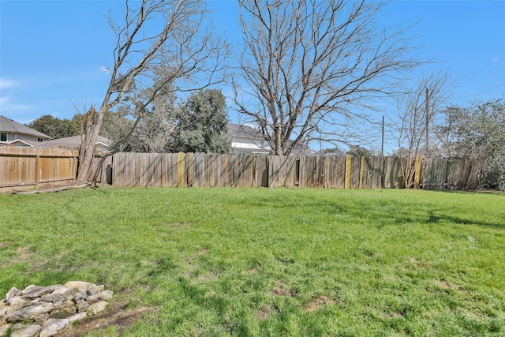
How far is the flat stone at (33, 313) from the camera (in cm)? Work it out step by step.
Endpoints: (7, 317), (53, 307)
Actual size ≈ 35.3 cm
Apparent size = √((53 − 7)² + (317 − 307)²) = 47 px
Focal length ≈ 260 px
Distance from the camera = focal length × actual size / apparent size = 260 × 35.3 / 47 = 195.3 cm
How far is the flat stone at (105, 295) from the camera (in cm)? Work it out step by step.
Endpoints: (95, 296), (113, 292)
Actual size ≈ 15.7 cm
Apparent size = √((113 − 95)² + (296 − 292)²) = 18 px
Distance from the camera = focal length × actual size / apparent size = 260 × 15.7 / 18 = 226.8 cm
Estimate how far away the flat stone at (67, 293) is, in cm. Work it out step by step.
Endpoints: (51, 294), (80, 291)
Actual size ≈ 23.9 cm
Apparent size = √((80 − 51)² + (294 − 291)²) = 29 px
Distance from the camera = focal length × actual size / apparent size = 260 × 23.9 / 29 = 214.3 cm
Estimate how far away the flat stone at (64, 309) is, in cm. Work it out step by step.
Endpoints: (50, 315), (75, 305)
Actual size ≈ 21.2 cm
Apparent size = √((75 − 50)² + (315 − 305)²) = 27 px
Distance from the camera = focal length × actual size / apparent size = 260 × 21.2 / 27 = 204.1 cm
